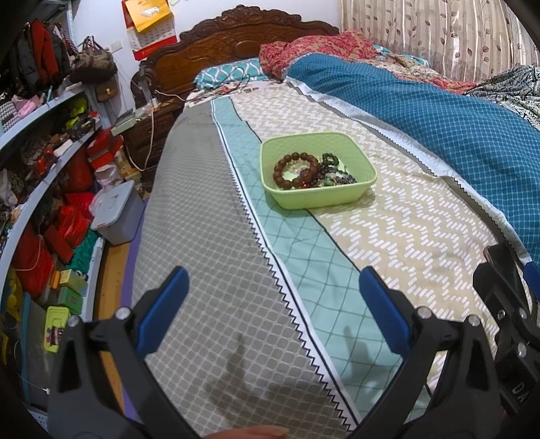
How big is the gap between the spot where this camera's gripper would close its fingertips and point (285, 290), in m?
0.10

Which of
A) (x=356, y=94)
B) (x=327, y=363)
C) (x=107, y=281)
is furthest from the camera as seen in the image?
(x=107, y=281)

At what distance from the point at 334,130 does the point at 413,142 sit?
201 mm

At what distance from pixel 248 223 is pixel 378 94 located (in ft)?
1.64

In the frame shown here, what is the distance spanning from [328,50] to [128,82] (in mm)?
1419

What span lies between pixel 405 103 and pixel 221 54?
1400 millimetres

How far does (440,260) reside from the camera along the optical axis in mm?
203

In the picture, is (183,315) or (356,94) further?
(356,94)

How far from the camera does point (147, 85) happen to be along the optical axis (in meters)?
1.12

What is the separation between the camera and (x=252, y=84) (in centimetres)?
102.5

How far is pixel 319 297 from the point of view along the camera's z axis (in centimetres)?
20.7

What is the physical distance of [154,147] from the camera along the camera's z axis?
44.67 inches

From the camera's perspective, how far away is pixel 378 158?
1.230 ft

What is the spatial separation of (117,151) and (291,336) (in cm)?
155.5

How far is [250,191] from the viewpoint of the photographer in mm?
344

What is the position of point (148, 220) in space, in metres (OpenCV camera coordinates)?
(-0.233, 0.011, 0.341)

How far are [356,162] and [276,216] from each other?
0.576 ft

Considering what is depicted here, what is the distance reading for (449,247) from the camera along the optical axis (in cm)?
21.0

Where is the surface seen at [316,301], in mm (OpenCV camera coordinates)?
(46, 92, 204)

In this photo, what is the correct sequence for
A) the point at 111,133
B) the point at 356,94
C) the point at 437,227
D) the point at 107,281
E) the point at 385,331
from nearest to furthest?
the point at 385,331 < the point at 437,227 < the point at 356,94 < the point at 107,281 < the point at 111,133

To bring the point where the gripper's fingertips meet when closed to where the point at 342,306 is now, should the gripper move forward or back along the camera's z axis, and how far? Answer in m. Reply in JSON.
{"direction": "forward", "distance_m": 0.064}

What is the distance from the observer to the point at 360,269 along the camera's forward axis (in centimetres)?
22.2

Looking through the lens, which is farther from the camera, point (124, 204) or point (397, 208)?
point (124, 204)

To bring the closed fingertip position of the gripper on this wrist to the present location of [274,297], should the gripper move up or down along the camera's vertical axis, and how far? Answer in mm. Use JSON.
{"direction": "down", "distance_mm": 55}

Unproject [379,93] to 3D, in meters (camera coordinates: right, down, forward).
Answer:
(0.293, -0.332, 0.446)

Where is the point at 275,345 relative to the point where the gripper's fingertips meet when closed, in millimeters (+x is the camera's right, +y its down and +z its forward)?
(3, 94, 47)

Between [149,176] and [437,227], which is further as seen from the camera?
[149,176]
